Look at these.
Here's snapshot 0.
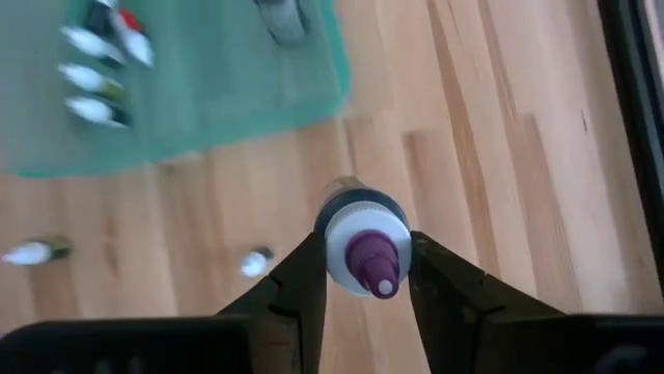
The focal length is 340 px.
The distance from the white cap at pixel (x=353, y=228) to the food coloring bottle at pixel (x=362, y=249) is 0.008 m.
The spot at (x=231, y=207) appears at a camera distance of 0.293 m.
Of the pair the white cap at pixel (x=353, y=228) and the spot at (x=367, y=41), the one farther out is the spot at (x=367, y=41).
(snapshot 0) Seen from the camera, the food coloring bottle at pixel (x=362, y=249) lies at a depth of 0.095 m.
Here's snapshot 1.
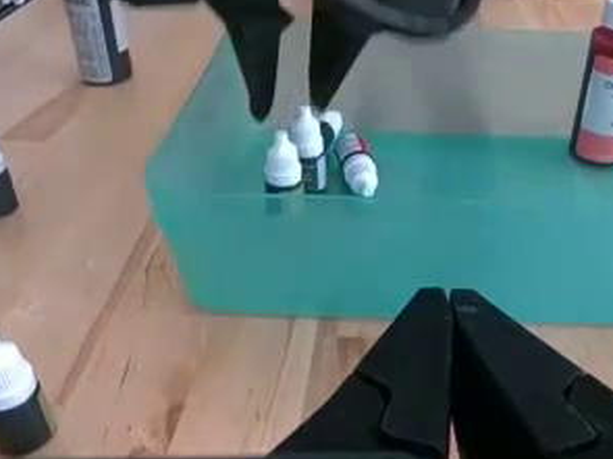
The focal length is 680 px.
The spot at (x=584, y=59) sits 0.376 m from the camera.
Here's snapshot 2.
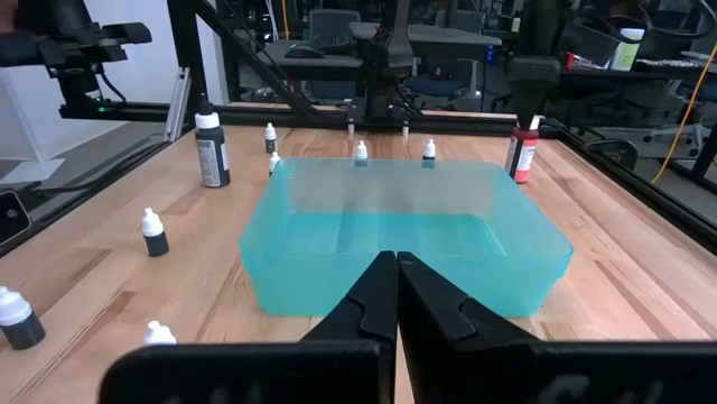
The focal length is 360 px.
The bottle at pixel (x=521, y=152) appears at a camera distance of 0.497 m.
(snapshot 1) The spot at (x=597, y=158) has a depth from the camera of 0.377 m.
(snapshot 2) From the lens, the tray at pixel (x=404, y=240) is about 0.392 m away.
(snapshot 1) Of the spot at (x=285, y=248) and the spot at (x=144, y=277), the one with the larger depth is the spot at (x=144, y=277).
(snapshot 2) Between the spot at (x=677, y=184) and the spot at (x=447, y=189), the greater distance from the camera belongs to the spot at (x=677, y=184).
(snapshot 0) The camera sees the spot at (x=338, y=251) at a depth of 0.101 m.
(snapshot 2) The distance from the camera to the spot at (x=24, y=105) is 2.307 m.
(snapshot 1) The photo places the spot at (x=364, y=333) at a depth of 0.287 m.
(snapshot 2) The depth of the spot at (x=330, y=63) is 1.092 m.
